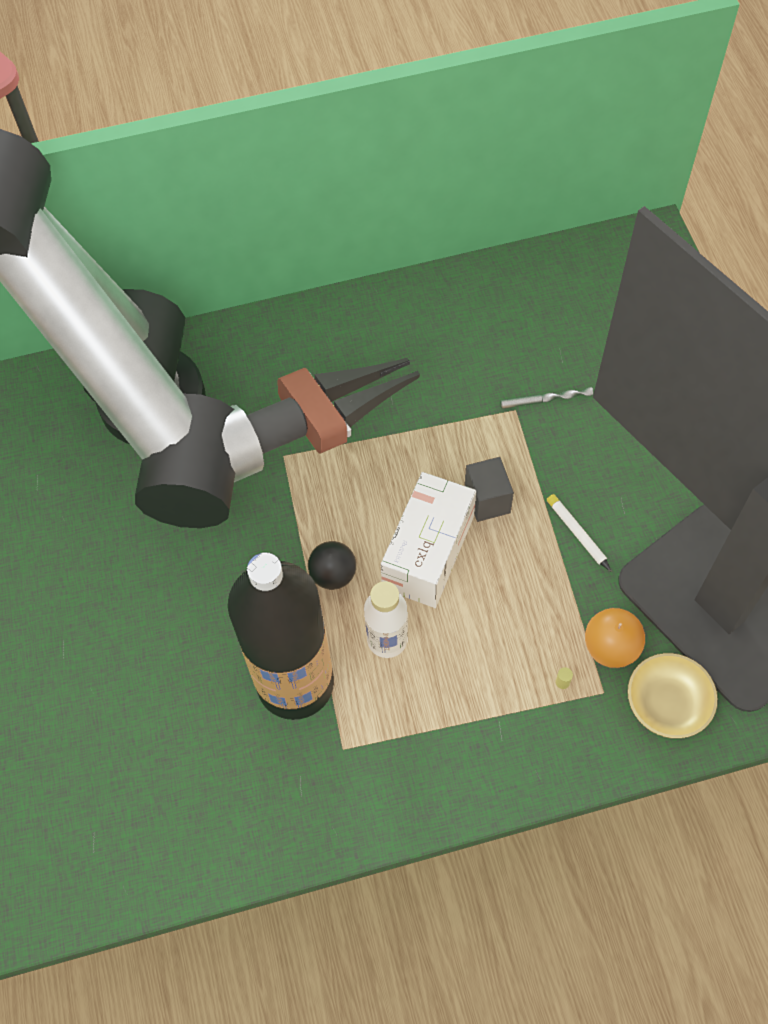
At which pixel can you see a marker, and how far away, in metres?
[578,531], 1.419 metres

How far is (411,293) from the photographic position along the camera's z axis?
62.93 inches

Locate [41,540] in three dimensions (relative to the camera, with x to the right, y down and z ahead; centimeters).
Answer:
(-41.3, 3.4, 144.4)

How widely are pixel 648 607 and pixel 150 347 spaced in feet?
2.12

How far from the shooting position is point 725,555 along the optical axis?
1.26m

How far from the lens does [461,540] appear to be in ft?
4.62

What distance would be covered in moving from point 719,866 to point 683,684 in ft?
2.54

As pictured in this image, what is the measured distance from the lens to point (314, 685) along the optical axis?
126.3cm

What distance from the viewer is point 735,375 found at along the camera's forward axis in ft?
3.61

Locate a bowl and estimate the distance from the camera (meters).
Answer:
(672, 695), 1.332 meters

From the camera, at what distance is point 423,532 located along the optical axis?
1.36m

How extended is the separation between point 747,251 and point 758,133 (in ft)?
1.12

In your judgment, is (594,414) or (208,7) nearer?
(594,414)

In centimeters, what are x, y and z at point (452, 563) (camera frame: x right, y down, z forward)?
(8.0, 6.0, 139.8)

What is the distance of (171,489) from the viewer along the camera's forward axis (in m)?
1.25

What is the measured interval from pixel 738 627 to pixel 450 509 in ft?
1.16

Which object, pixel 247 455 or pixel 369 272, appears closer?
pixel 247 455

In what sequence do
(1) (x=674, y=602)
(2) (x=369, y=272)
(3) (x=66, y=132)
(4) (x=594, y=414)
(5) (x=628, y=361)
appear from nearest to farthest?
(5) (x=628, y=361)
(1) (x=674, y=602)
(4) (x=594, y=414)
(2) (x=369, y=272)
(3) (x=66, y=132)

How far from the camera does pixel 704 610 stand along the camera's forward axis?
4.499 feet
